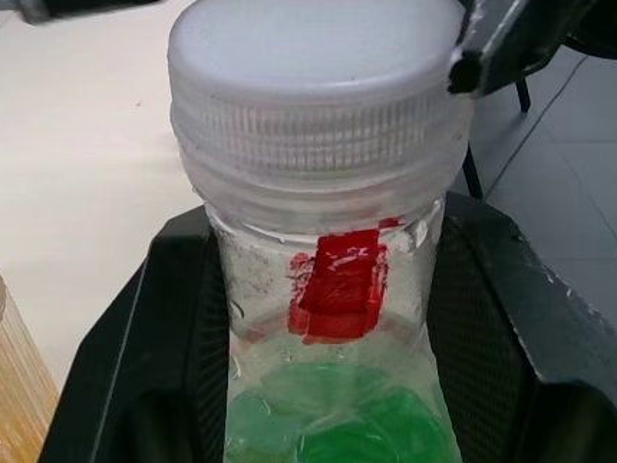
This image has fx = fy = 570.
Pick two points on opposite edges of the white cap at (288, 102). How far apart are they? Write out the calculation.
Actual size ≈ 3.1 cm
Endpoints: (171, 113), (445, 89)
Size in the image = √((445 - 171)² + (113 - 89)²) = 275 px
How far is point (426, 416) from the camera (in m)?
0.091
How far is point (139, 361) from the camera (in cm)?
6.1
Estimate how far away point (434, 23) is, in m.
0.064
